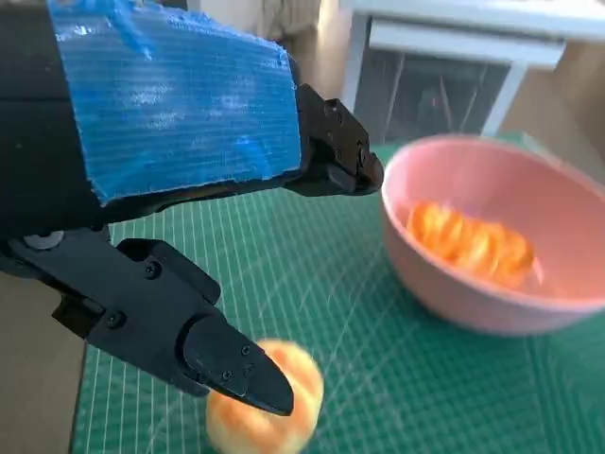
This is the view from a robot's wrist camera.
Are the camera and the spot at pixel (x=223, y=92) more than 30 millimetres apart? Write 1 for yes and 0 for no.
1

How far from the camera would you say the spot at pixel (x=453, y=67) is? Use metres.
1.183 metres from the camera.

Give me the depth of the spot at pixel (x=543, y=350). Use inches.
Roughly 12.0 inches from the viewpoint.

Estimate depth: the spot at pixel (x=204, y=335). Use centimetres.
It's 8.9 centimetres away.

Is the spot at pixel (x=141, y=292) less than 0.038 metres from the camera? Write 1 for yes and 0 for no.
0

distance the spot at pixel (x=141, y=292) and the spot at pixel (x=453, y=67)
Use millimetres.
About 1333 millimetres.

